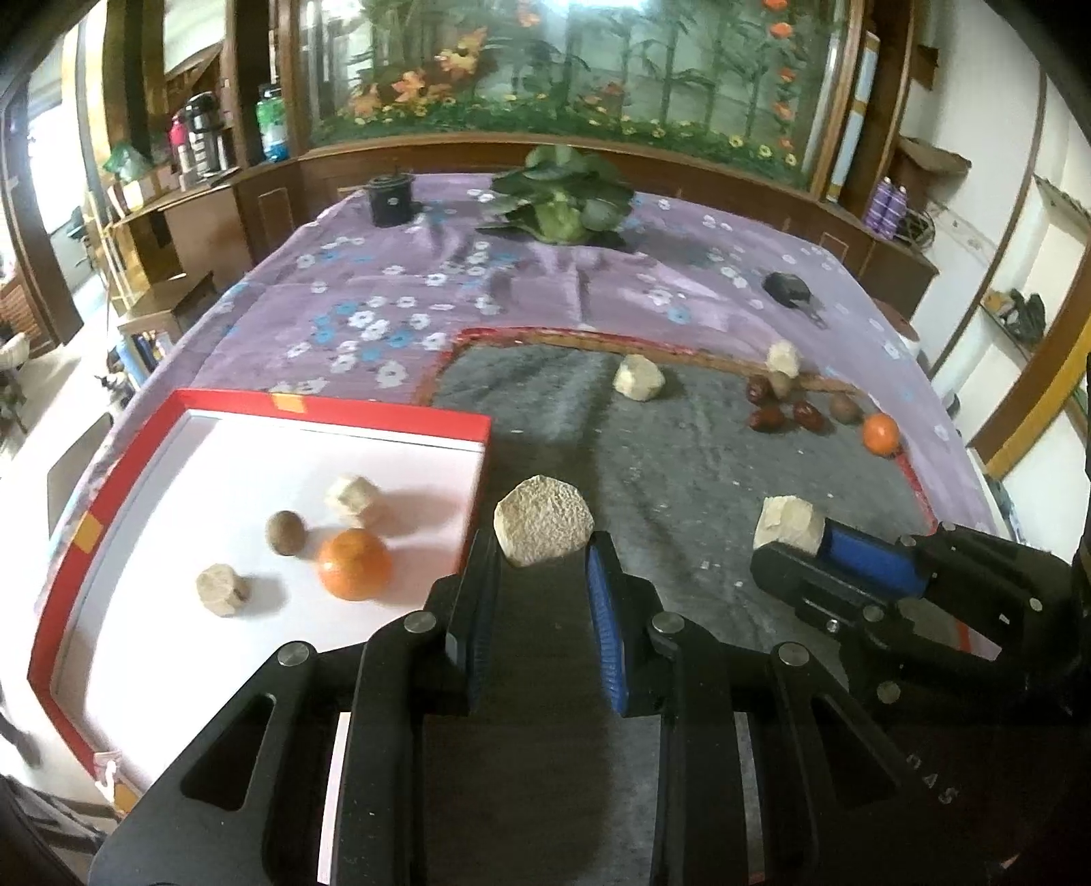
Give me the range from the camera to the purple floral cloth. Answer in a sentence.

The camera is 35.4 centimeters from the purple floral cloth.

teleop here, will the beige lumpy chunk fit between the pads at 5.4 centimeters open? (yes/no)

Yes

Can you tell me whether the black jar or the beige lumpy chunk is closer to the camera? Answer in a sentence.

The beige lumpy chunk is closest.

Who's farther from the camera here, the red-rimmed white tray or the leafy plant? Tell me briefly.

The leafy plant, by depth.

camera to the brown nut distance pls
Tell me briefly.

About 17.1 centimeters.

